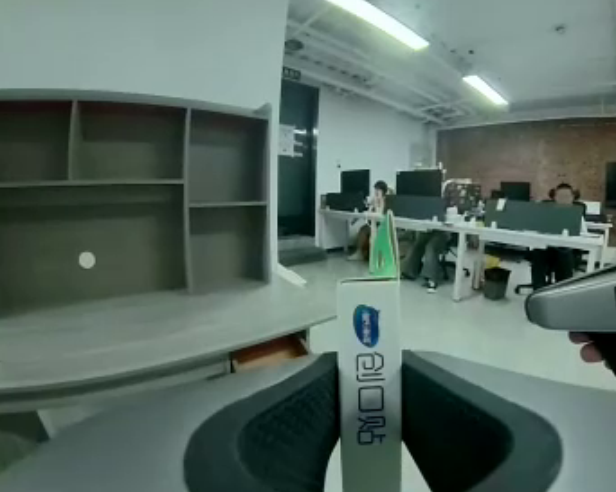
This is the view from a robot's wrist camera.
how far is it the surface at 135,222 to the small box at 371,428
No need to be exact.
~0.9m

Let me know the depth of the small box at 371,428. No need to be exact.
~0.1m

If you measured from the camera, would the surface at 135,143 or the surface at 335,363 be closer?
the surface at 335,363

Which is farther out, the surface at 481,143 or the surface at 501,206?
the surface at 481,143

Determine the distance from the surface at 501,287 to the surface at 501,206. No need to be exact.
~0.9m

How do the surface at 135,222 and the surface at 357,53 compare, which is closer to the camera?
the surface at 135,222

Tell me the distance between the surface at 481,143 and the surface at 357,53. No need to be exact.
~3.3m

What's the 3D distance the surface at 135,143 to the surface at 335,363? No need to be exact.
~0.9m

